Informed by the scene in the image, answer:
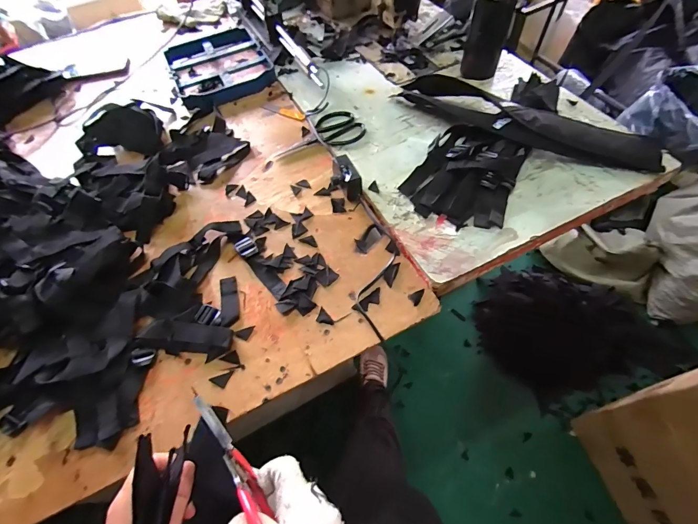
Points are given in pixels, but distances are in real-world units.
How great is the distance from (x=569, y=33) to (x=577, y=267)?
3.813 feet

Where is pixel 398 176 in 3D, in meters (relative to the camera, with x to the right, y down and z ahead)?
(0.089, -0.153, 0.631)

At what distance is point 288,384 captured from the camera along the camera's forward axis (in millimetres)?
467

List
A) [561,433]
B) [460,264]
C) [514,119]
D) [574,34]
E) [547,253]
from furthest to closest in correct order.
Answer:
[574,34]
[547,253]
[561,433]
[514,119]
[460,264]

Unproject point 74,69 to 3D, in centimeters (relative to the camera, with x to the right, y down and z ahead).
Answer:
(-75.5, -53.0, 97.1)

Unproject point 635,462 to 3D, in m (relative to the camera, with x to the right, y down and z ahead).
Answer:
(0.645, 0.451, 0.796)

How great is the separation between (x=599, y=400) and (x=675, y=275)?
1.453 feet

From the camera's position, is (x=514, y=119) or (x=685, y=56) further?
(x=685, y=56)

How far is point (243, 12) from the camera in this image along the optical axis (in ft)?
3.24

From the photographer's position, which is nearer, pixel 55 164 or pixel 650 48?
pixel 55 164

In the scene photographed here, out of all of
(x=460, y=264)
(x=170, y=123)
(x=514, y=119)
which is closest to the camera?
(x=460, y=264)

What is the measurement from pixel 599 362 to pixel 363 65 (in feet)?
3.43

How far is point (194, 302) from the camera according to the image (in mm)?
531

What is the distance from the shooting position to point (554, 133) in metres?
0.62

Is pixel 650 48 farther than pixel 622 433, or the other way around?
pixel 650 48

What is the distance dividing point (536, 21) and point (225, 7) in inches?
57.81

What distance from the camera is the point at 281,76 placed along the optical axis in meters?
0.83

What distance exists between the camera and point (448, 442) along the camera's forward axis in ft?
3.42

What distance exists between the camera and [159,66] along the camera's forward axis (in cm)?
88.9

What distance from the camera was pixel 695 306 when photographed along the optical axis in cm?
107.6

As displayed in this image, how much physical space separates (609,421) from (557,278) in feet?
1.36

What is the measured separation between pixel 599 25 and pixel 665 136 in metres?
0.76

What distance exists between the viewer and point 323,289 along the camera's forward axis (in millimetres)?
530
